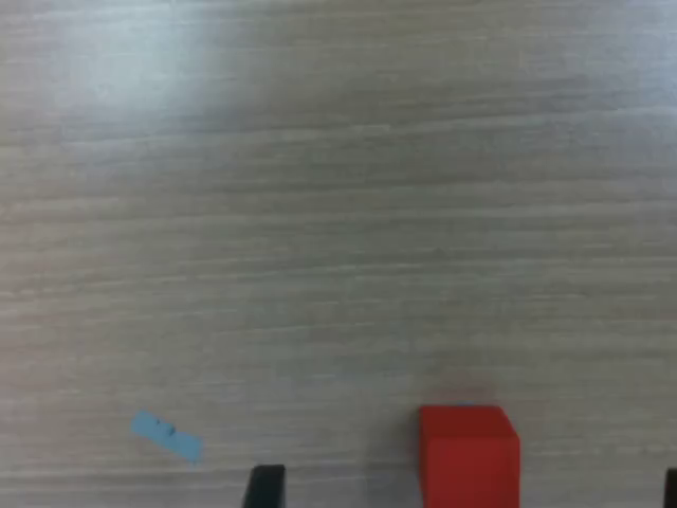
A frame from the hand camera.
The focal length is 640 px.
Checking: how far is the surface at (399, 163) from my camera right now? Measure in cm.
19.1
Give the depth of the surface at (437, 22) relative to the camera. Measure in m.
0.185
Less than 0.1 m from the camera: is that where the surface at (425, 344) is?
no
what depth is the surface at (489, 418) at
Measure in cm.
19.2
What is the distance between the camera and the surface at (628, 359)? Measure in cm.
19.9
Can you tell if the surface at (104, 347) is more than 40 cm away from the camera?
no
